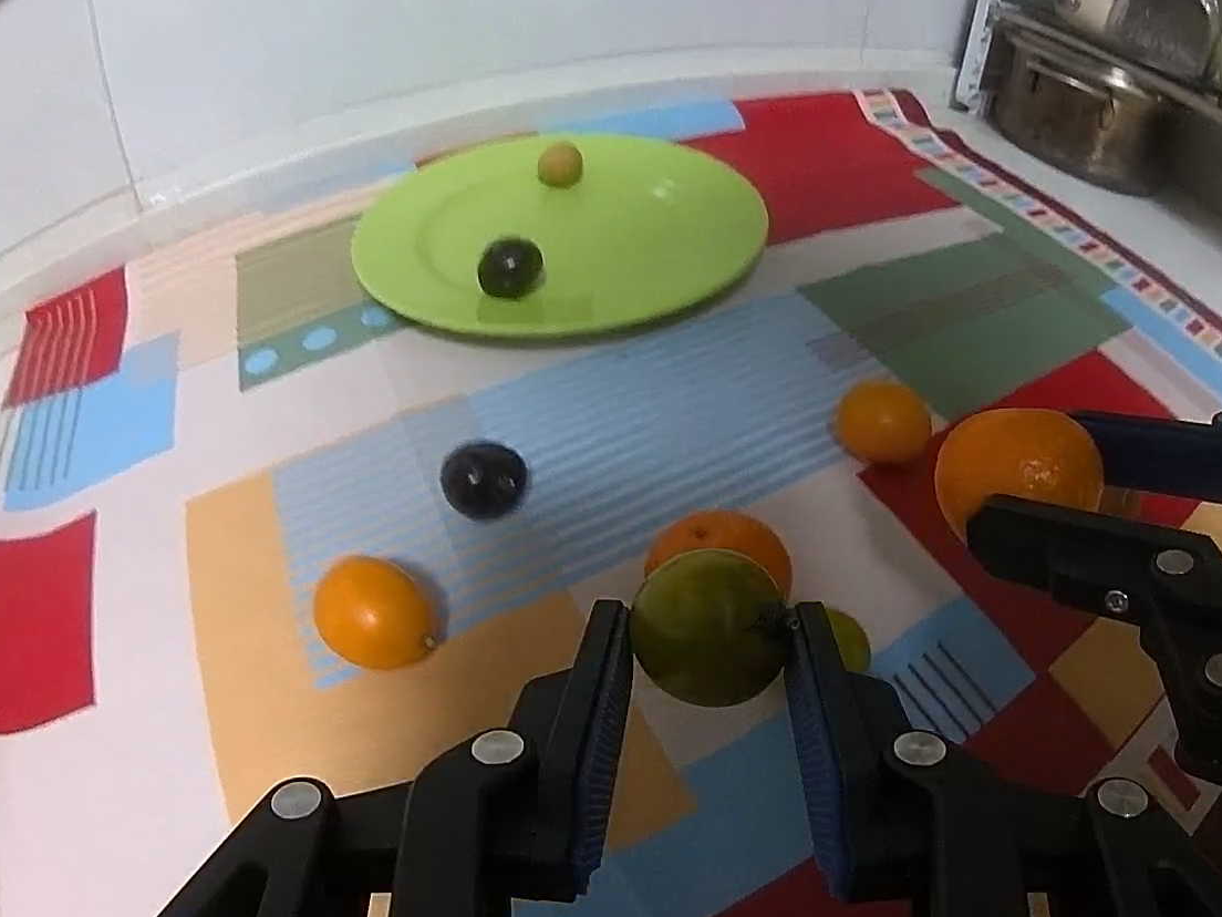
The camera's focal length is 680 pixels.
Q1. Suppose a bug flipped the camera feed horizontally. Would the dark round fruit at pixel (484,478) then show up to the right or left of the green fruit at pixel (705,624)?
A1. Right

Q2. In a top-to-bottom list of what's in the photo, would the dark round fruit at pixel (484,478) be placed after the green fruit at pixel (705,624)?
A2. No

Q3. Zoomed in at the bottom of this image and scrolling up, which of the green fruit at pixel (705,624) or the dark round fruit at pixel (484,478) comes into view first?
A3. The green fruit

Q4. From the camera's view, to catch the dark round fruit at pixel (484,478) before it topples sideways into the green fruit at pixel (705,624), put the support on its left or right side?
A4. Right

